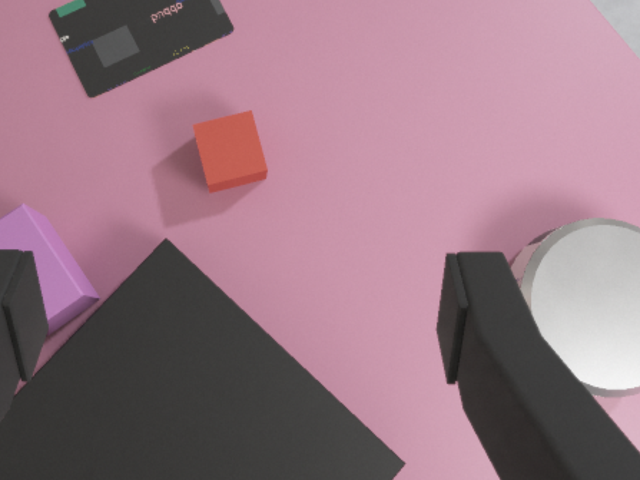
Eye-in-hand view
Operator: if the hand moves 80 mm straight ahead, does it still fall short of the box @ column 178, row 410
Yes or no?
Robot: yes
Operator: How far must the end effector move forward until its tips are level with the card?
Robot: approx. 295 mm
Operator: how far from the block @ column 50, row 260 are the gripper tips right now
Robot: approx. 236 mm
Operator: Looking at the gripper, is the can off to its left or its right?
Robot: right
